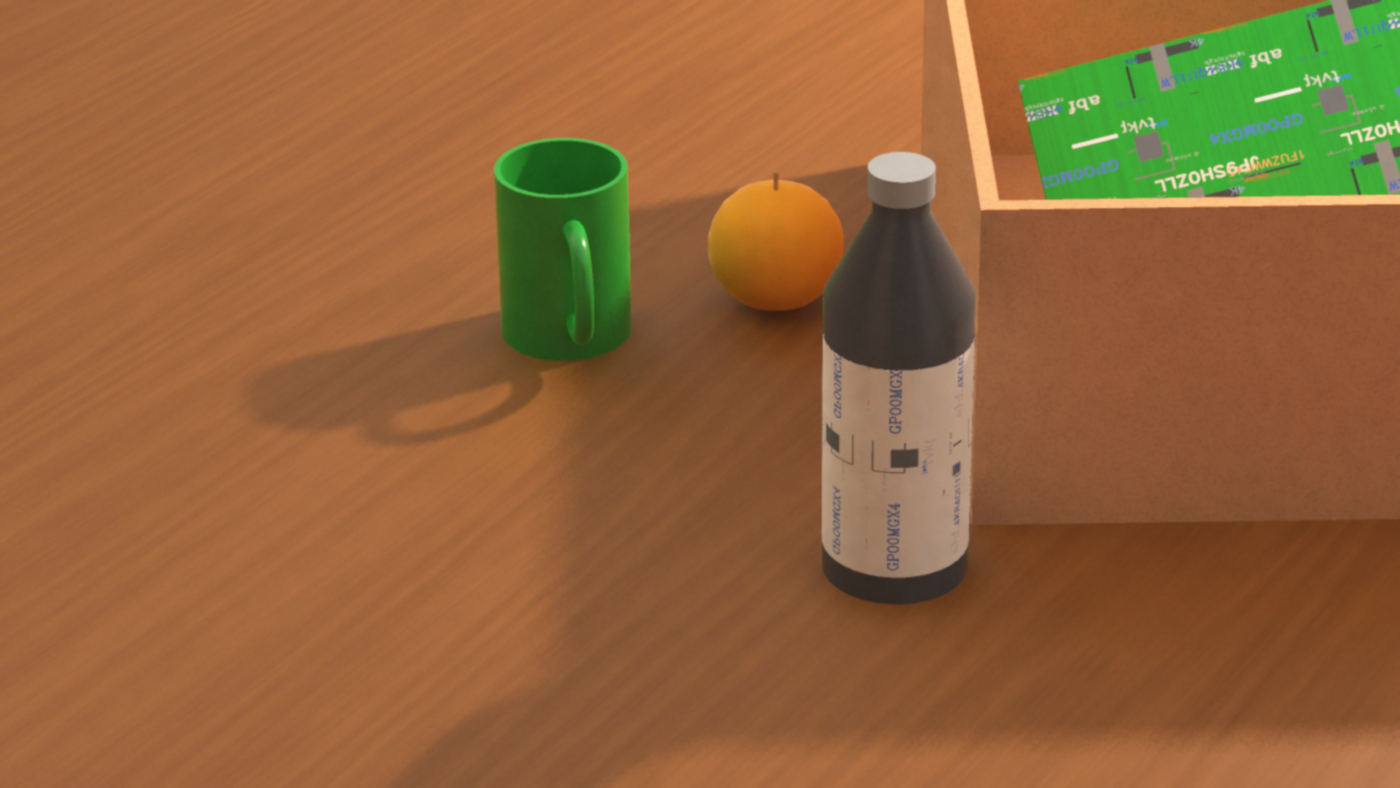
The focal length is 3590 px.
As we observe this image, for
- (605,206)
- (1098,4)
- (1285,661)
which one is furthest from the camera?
(1098,4)

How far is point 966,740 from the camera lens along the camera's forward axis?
1.57 m

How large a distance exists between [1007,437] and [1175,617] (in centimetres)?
12.0

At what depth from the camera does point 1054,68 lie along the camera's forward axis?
203.2 centimetres

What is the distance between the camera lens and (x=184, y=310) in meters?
1.92

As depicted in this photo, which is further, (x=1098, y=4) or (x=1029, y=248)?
(x=1098, y=4)

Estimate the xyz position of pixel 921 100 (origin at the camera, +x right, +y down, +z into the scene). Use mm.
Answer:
(132, -174, 2131)

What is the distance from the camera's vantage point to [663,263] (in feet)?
6.42

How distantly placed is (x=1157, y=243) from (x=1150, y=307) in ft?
0.11

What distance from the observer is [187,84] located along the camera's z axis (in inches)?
85.14

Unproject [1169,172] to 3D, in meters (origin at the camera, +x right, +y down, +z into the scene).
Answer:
(0.238, -0.112, 1.815)

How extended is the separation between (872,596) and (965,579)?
1.90 inches

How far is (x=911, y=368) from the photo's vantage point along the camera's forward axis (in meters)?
1.60

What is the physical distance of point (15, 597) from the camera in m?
1.68

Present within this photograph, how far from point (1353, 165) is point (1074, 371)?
0.21m

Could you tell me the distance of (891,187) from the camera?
5.176 ft

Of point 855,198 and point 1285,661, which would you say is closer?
point 1285,661
